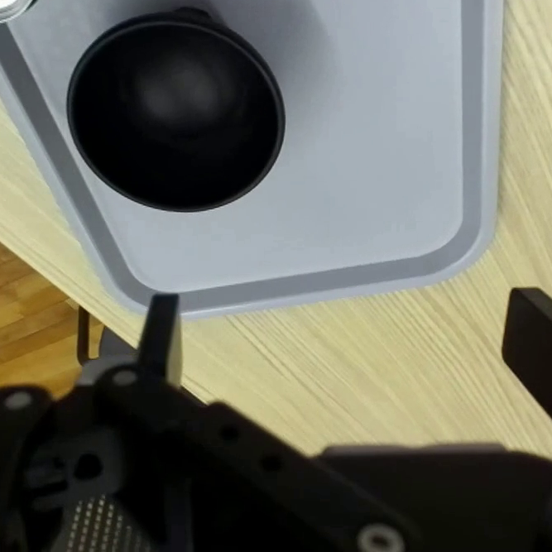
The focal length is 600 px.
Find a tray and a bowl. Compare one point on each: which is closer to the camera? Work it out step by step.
Tray: pixel (382, 171), depth: about 42.8 cm
Bowl: pixel (174, 114), depth: about 38.5 cm
Compare the depths: 38.5 < 42.8
Closer: bowl
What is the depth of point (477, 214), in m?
0.44
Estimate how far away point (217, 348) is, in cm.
56.6
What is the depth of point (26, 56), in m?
0.38
